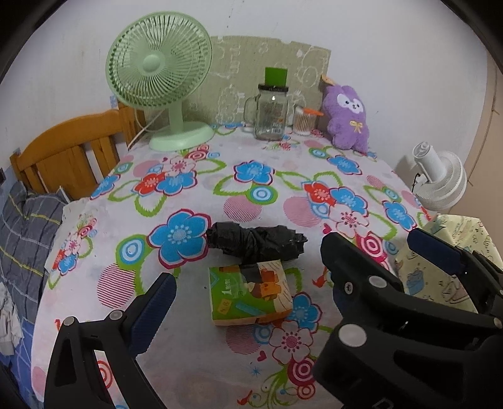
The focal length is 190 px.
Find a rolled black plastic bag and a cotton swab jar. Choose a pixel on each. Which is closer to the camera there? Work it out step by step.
Rolled black plastic bag: pixel (256, 242), depth ≈ 19.8 cm
Cotton swab jar: pixel (303, 121), depth ≈ 47.1 cm
Compare the depths: 19.8 < 47.1
Answer: rolled black plastic bag
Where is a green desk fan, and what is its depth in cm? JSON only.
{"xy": [160, 82], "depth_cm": 25.3}
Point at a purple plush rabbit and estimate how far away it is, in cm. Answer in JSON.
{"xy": [347, 118], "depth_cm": 42.0}
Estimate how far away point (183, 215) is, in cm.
25.5
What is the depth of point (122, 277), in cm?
18.0
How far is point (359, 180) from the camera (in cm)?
35.3
